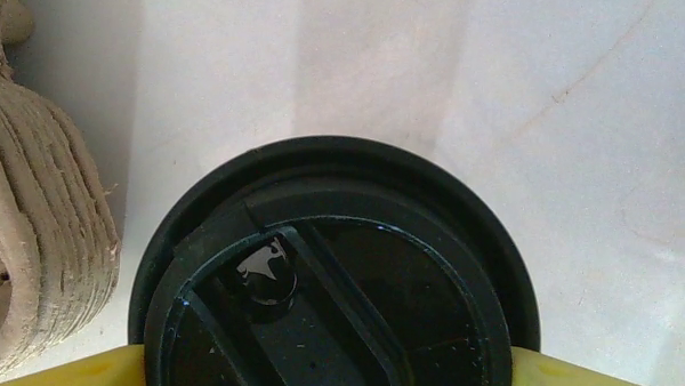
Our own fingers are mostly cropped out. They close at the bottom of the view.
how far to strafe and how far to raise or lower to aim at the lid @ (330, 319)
Right 0.001 metres, up 0.016 metres
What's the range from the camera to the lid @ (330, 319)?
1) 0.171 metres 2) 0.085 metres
2
